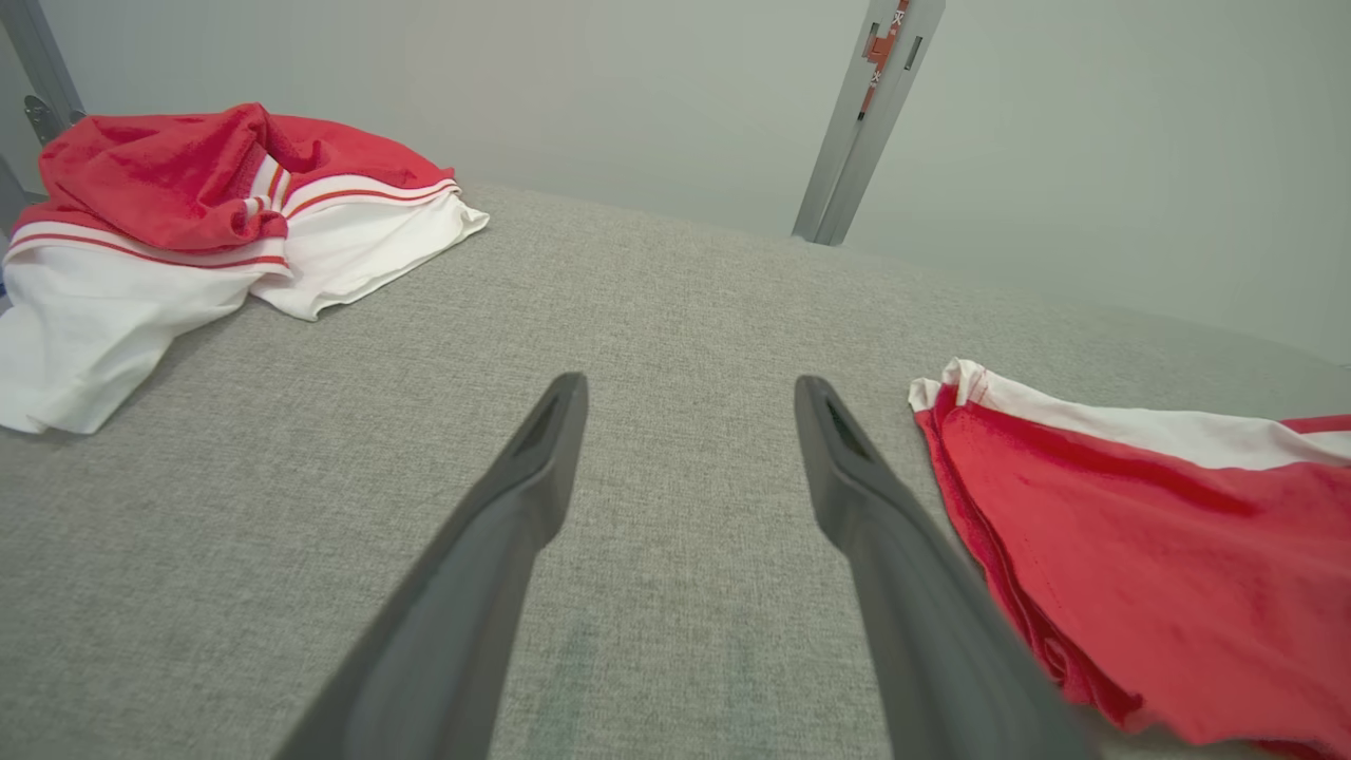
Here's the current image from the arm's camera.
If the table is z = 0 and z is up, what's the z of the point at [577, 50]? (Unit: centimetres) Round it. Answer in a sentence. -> It's 2 centimetres up.
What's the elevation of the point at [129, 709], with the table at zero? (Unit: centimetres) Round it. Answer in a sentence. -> It's 0 centimetres up.
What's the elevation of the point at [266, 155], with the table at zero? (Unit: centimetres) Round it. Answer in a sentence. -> Its height is 3 centimetres.
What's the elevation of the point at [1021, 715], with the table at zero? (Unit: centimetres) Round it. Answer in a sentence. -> Its height is 12 centimetres.
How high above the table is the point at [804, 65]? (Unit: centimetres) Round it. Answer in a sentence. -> It's 5 centimetres up.
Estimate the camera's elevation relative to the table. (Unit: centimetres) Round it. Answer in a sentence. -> It's 17 centimetres up.
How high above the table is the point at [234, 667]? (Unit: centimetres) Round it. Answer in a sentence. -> Its height is 0 centimetres.
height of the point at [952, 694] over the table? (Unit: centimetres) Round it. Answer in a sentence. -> It's 11 centimetres up.
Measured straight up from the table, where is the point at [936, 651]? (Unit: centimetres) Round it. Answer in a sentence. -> Its height is 11 centimetres.
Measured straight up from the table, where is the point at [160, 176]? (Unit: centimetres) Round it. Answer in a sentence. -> Its height is 3 centimetres.
